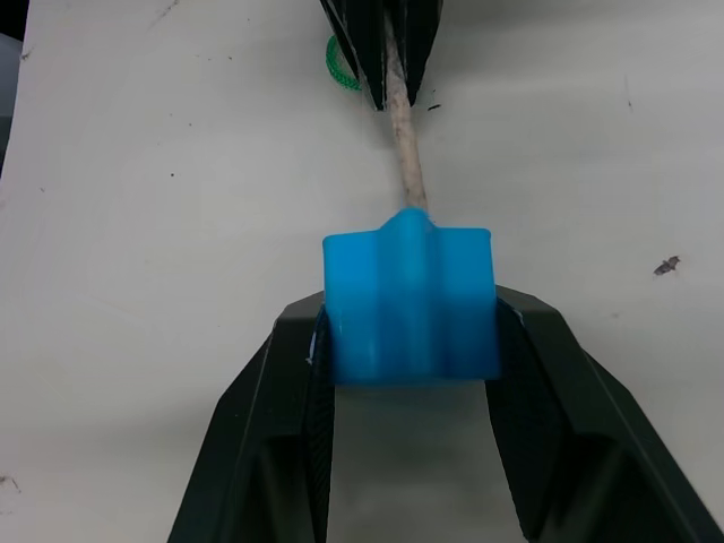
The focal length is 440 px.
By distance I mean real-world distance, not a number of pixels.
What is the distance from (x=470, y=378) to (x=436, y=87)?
0.248 ft

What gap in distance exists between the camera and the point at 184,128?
115 millimetres

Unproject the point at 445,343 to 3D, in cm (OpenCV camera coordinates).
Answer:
(1.4, 1.3, 7.7)

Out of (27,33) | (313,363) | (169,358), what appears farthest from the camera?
(27,33)

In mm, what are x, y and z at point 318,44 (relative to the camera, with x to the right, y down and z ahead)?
(-12, -61, 122)

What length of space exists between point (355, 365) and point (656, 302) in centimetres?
7.2

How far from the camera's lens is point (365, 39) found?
97mm

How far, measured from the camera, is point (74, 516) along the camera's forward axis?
0.088m

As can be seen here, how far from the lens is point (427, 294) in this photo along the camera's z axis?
0.244ft

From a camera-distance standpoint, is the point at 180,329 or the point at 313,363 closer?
the point at 313,363

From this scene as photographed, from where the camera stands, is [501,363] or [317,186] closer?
[501,363]

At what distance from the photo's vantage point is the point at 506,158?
0.108m

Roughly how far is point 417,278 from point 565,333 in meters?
0.025

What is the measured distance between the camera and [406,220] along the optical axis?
0.076 m

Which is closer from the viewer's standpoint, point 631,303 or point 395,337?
point 395,337

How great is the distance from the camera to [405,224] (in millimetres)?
76

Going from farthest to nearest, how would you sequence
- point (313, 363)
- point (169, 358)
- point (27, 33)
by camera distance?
point (27, 33) > point (169, 358) > point (313, 363)

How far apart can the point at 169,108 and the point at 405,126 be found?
64 millimetres

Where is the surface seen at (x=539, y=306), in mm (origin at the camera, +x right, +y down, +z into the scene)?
(30, 7, 76)

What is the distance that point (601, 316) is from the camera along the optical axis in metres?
0.098

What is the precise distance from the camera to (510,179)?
0.107m

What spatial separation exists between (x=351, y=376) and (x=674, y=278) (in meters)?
0.080

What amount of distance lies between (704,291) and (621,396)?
0.058 meters
